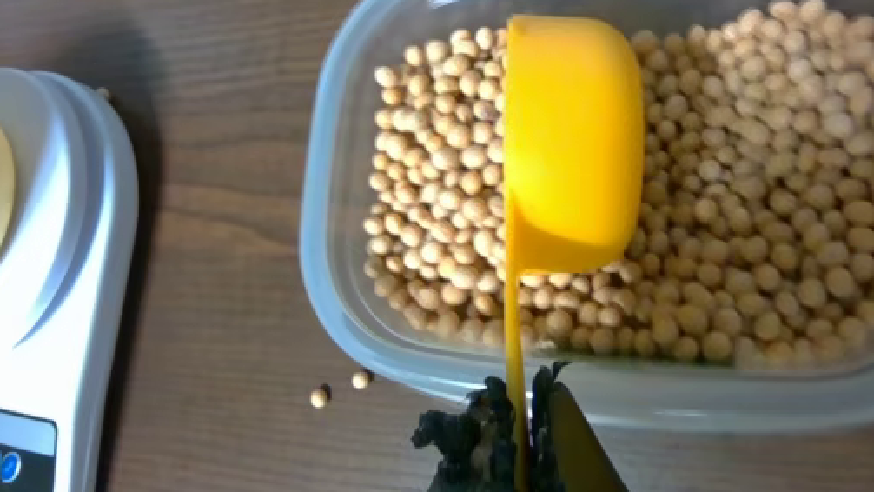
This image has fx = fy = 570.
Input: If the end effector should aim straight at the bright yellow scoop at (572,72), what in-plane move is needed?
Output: right by 0.5 inches, then up by 2.1 inches
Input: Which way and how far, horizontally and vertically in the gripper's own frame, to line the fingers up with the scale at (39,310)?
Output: left by 8.0 inches, then down by 2.3 inches
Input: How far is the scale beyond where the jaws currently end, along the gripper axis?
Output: 5.2 inches
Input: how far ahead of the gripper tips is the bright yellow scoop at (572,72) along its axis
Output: 2.0 inches
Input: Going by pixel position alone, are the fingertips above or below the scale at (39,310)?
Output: below
